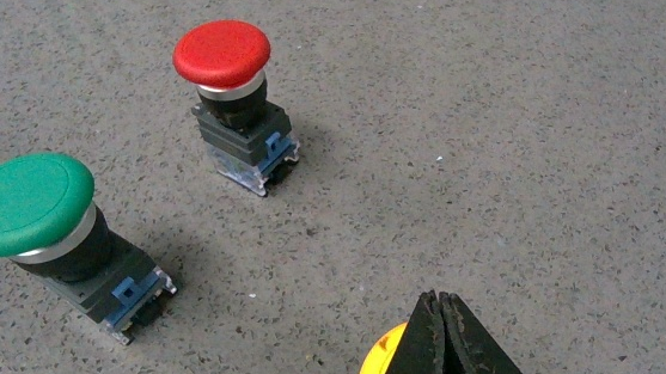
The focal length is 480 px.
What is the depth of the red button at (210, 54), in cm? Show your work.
Real size ≈ 3.8 cm
Edges: (173, 54), (269, 54)
Size in the image = 269 − 173 = 96 px
Depth = focal length × real size / size in the image = 480 × 3.8 / 96 = 19.0 cm
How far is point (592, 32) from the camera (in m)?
0.335
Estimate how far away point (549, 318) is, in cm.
20.8
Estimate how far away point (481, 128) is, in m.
0.278
